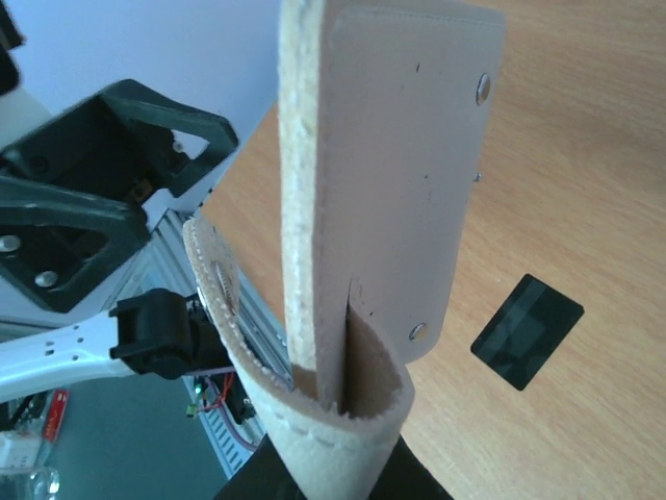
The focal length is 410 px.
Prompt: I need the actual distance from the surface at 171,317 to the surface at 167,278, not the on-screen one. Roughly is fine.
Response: about 25 centimetres

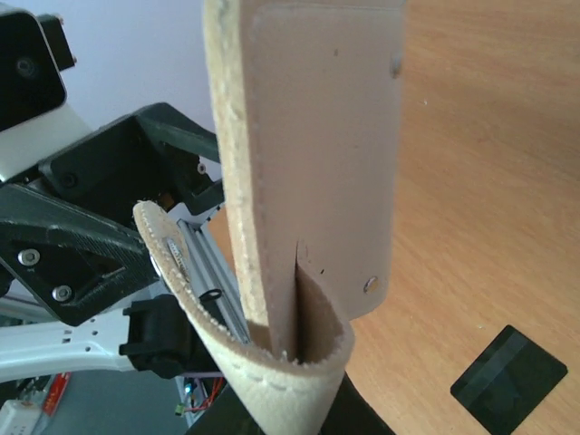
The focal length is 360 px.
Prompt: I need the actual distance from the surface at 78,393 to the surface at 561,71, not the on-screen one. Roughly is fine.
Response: about 93 centimetres

